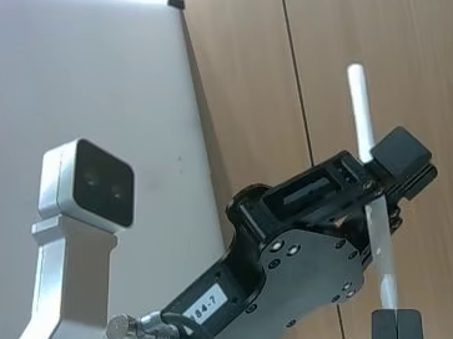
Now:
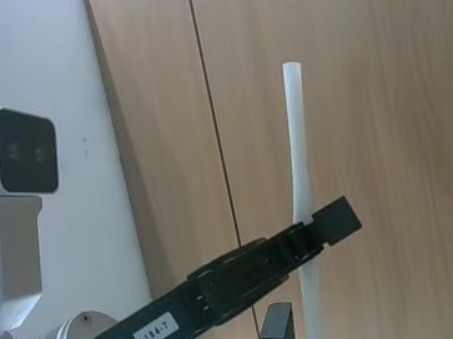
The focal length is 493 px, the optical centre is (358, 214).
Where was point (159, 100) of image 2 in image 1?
[252, 122]
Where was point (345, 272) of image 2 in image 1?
[443, 296]
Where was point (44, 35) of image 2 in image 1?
[147, 62]
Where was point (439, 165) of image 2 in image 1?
out of view
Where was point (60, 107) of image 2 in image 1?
[159, 129]
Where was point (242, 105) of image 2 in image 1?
[339, 127]
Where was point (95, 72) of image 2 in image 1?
[190, 96]
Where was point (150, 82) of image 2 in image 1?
[244, 105]
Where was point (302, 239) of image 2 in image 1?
moved
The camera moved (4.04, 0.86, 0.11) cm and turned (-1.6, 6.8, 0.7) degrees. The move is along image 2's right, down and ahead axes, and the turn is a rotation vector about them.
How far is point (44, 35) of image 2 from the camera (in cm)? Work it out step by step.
In image 1: (147, 62)
Lens distortion: too large to triangulate
Depth by eye: about 73.9 cm
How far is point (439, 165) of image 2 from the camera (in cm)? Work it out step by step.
In image 1: out of view, so can't triangulate
Depth by eye: about 38.2 cm
